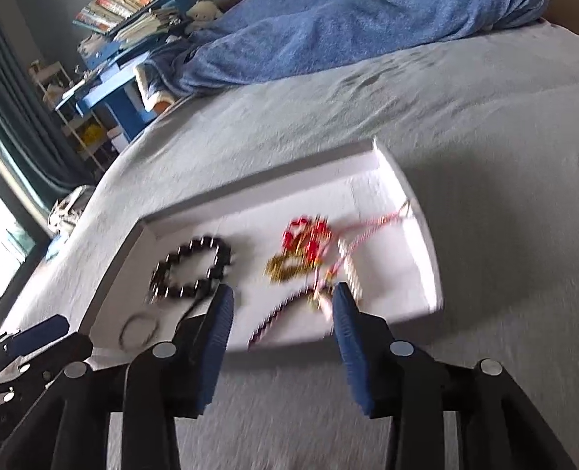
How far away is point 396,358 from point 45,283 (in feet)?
1.770

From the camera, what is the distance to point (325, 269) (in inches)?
8.93

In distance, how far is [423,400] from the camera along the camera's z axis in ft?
0.194

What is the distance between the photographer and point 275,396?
0.553 feet

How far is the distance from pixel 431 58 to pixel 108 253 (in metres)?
0.708

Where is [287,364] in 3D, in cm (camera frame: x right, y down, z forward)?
(-0.1, 7.9, 17.4)

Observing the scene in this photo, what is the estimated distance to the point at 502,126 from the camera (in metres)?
0.271

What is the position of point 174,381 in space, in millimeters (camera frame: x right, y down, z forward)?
(-28, 37, 67)

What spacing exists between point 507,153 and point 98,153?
231.8 centimetres

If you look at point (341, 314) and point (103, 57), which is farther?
point (103, 57)

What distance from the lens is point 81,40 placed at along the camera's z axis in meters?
1.370

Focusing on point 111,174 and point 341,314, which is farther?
point 111,174

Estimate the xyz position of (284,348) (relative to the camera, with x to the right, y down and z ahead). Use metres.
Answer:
(-0.002, 0.061, 0.156)

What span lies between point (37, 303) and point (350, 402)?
1.566 feet

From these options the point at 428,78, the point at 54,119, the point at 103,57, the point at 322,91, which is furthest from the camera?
the point at 54,119

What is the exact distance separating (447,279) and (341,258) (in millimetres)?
79

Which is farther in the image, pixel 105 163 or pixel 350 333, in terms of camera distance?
pixel 105 163

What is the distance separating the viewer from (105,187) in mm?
588

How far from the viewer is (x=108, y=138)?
5.978 feet

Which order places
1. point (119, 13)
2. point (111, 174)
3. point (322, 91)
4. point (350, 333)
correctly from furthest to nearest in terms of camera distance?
1. point (119, 13)
2. point (111, 174)
3. point (322, 91)
4. point (350, 333)

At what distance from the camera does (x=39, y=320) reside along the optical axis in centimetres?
32.1

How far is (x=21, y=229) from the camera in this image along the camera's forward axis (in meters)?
1.470

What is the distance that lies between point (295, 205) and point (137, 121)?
1911 millimetres
